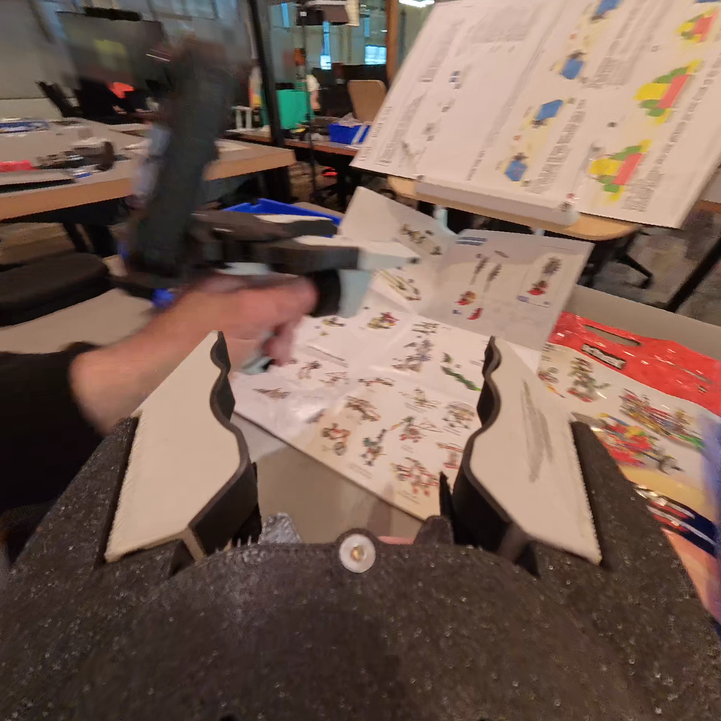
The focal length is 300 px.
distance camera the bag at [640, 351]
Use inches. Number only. 16.3
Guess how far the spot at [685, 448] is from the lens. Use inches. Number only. 11.9
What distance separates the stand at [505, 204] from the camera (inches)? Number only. 14.6
